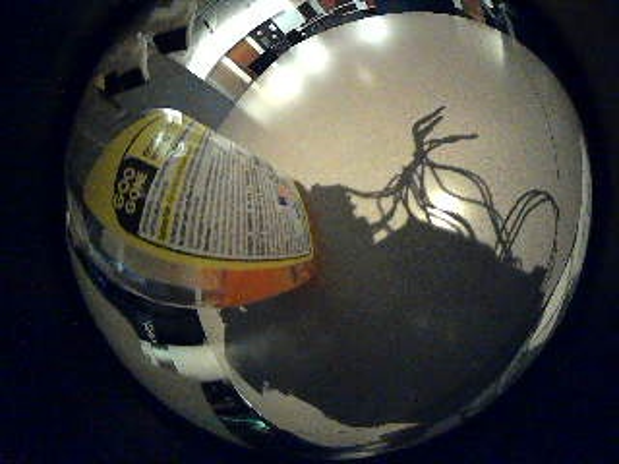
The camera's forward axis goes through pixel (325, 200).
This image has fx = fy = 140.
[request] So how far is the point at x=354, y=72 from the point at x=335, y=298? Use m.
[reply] 0.220 meters.
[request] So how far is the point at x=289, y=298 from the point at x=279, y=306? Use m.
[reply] 0.012 meters.
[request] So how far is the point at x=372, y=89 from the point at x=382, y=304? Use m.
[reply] 0.163 meters.
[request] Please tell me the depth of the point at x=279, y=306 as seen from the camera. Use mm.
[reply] 82 millimeters.
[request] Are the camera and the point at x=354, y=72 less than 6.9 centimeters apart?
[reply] No.
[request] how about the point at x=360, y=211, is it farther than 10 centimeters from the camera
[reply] No.
